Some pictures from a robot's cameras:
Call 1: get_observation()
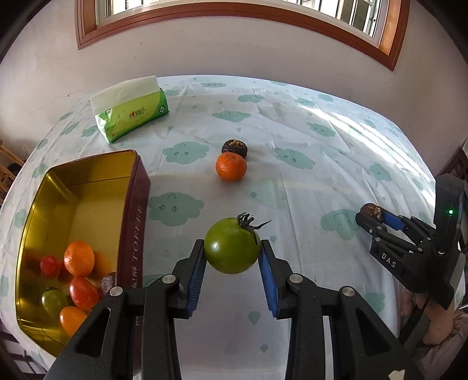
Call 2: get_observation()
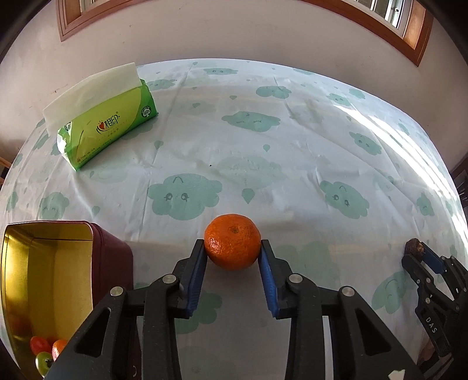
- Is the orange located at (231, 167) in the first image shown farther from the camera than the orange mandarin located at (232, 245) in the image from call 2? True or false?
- true
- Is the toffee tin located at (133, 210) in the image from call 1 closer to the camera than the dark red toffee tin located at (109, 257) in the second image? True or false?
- false
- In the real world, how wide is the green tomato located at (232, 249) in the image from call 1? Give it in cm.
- 3.4 centimeters
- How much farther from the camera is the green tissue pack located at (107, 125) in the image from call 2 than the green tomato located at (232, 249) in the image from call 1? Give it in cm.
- 6.1 centimeters
